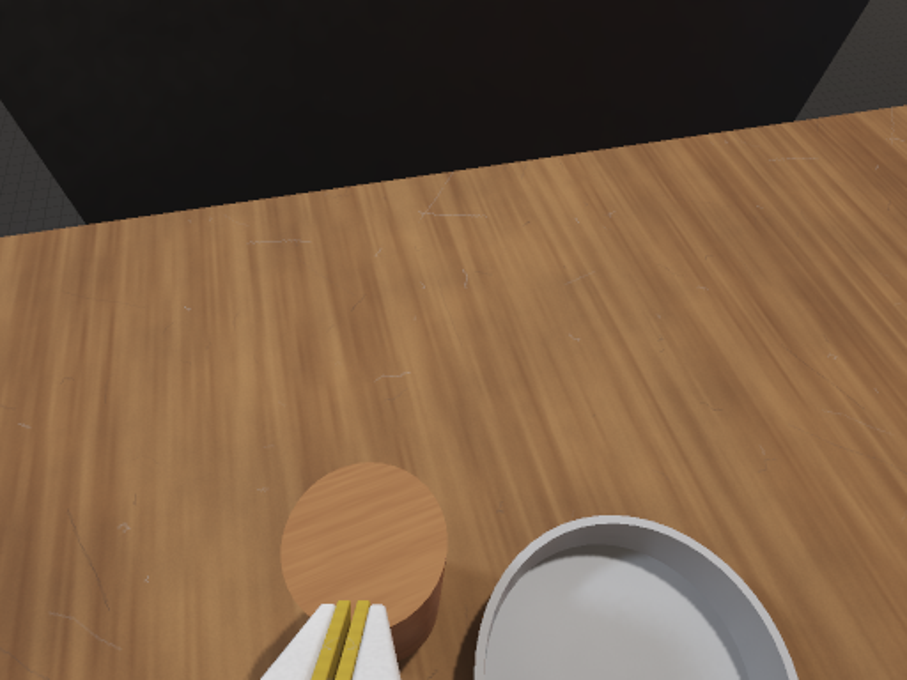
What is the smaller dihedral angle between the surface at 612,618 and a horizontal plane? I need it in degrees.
0

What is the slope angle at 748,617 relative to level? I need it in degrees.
85

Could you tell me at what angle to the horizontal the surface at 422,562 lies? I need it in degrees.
0

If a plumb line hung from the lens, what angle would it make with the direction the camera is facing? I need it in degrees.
34

